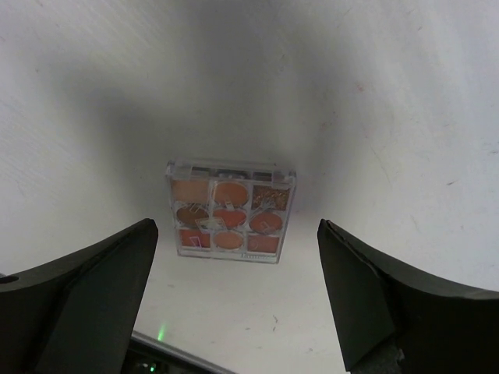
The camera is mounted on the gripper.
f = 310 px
What forward advance puts the fingertips level with the square palette?
Options: 3.2 centimeters | 5.3 centimeters | 8.9 centimeters | 1.9 centimeters
1.9 centimeters

Determine the left-right offset of the square palette from the fingertips. (in centimeters)
Left: 0.4 centimeters.

